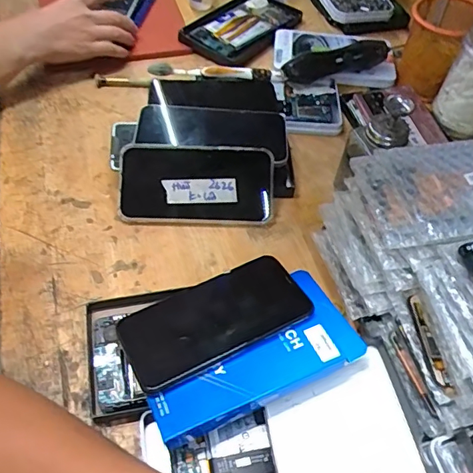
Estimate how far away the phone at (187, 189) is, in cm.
49.2
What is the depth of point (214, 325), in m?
0.365
